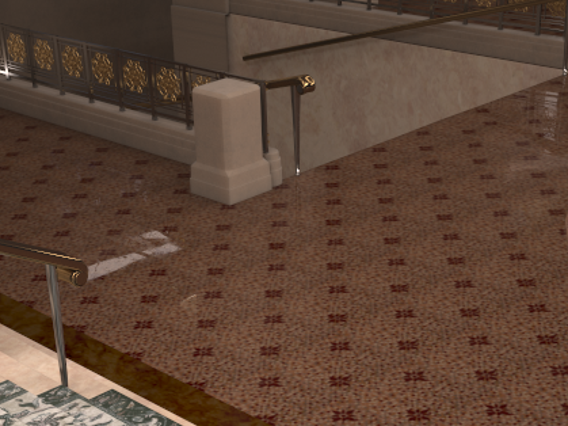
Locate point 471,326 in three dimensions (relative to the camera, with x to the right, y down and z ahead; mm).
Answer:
(1086, 660, 7007)

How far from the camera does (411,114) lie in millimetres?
13731

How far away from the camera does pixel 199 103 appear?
8999 millimetres

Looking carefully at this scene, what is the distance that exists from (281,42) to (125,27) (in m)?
9.30

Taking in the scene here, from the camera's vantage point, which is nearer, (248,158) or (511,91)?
(248,158)

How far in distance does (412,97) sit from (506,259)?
596cm

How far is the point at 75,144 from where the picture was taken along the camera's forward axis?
10.6m

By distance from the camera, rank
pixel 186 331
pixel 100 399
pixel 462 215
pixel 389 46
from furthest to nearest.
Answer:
pixel 389 46
pixel 462 215
pixel 186 331
pixel 100 399

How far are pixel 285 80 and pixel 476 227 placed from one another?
1.94 m

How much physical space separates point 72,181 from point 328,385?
4017mm

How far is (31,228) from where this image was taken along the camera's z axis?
8.74m

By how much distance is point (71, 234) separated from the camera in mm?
8605

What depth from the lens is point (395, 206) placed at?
8878mm

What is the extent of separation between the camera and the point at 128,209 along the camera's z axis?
9033 mm

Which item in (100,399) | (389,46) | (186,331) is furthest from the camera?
(389,46)

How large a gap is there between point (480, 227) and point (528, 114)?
107 inches

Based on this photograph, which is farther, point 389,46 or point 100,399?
point 389,46

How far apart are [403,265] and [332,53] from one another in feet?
22.4

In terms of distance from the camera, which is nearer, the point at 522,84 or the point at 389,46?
the point at 522,84

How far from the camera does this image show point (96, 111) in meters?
10.7

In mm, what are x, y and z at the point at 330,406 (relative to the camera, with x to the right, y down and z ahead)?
(243, 1001, 6177)

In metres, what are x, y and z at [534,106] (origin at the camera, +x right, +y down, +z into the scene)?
(2.23, -0.92, 11.09)

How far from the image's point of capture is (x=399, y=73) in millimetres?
13705
